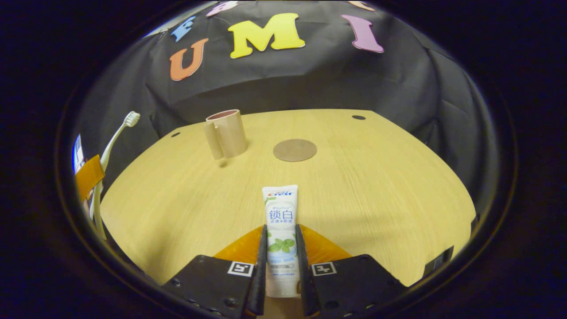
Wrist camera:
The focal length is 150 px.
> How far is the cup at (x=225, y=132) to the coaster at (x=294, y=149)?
0.159 m.
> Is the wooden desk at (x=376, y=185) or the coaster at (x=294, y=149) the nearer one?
The wooden desk.
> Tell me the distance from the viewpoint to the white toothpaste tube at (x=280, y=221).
0.131 m.
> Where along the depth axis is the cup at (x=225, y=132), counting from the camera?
0.278 m.
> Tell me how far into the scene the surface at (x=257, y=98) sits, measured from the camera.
0.580 m.
